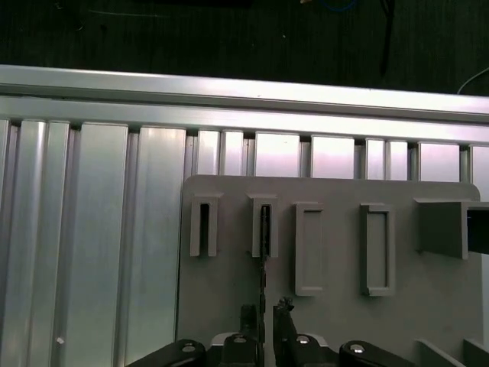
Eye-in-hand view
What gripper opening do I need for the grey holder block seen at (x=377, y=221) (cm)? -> around 2.1 centimeters
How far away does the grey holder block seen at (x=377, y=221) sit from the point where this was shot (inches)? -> around 7.7 inches
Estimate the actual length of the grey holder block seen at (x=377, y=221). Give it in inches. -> around 2.3 inches
